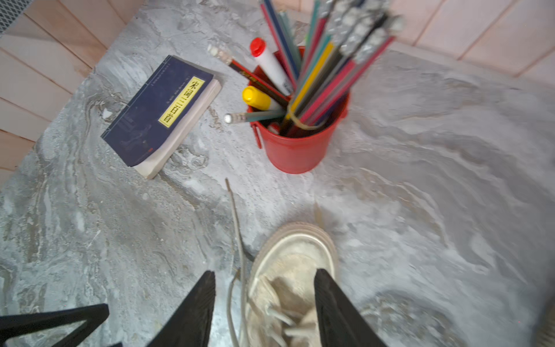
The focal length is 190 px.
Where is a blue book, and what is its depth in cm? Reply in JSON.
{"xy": [162, 110], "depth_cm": 32.3}
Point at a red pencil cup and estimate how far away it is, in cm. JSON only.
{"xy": [297, 150], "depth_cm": 20.0}
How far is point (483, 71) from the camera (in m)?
0.28
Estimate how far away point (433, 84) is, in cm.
28.5
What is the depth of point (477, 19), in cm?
26.7
